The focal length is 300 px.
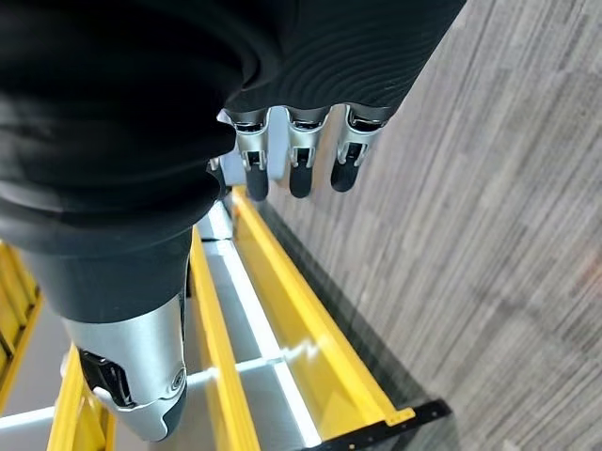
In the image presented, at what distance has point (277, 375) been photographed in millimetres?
1063

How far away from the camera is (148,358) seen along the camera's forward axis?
3.17 inches

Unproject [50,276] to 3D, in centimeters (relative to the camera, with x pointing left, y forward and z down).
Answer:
(4.9, 6.2, 0.8)

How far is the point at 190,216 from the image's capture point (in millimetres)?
65

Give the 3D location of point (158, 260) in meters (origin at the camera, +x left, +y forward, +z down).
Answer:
(0.030, 0.069, 0.005)

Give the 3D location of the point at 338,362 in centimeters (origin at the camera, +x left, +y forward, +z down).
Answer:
(-14.0, 81.3, 33.5)

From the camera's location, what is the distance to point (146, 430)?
0.301 feet

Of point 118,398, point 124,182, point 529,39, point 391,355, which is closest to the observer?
point 124,182

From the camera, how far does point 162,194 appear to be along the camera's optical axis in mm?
61

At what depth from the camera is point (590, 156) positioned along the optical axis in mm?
438

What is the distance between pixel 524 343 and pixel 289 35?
691mm

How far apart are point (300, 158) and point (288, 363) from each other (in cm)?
107.1

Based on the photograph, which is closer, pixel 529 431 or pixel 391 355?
pixel 529 431

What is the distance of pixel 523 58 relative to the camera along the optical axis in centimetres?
49.7

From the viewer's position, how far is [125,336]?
0.075 meters

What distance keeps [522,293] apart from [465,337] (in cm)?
16.3

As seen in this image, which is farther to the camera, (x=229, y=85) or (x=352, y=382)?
(x=352, y=382)

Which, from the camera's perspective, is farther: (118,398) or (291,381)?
(291,381)

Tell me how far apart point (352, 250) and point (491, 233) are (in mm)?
428

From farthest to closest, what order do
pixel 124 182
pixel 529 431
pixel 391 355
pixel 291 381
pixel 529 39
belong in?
pixel 291 381
pixel 391 355
pixel 529 431
pixel 529 39
pixel 124 182

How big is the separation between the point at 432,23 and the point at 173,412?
0.421ft

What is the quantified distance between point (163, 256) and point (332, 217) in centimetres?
99.1

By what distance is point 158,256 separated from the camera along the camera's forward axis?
6.8 centimetres
